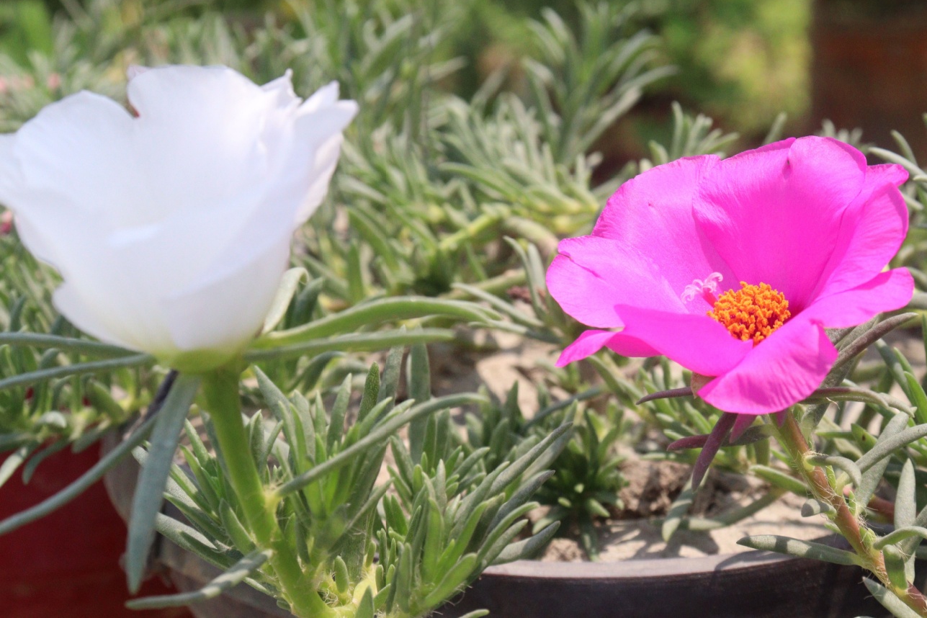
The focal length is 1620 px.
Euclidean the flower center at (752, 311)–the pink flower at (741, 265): 0.012 m
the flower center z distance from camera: 0.216 m
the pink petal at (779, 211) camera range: 0.224 m
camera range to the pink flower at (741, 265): 0.227 m
